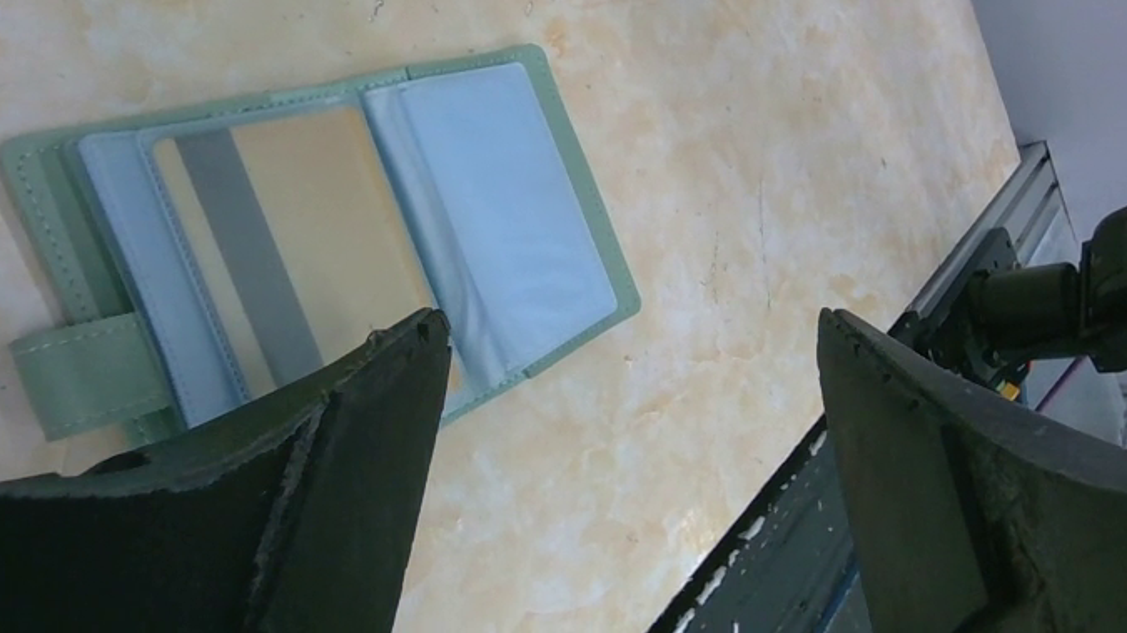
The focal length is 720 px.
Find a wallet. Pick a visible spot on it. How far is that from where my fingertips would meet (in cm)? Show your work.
Where the fingertips would meet: pixel (631, 328), depth ≈ 14.9 cm
Wallet: pixel (252, 224), depth ≈ 17.4 cm
Ahead = object depth − fingertip depth = 17.4 − 14.9 = 2.5 cm
Right of the fingertips ≈ -9.2 cm
Down from the fingertips ≈ -2.2 cm
Straight-line distance = √(ahead² + right² + down²) = √(2.5² + (-9.2)² + (-2.2)²) = 9.8 cm
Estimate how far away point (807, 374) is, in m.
0.353
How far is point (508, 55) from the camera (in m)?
0.250
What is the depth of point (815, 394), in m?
0.357
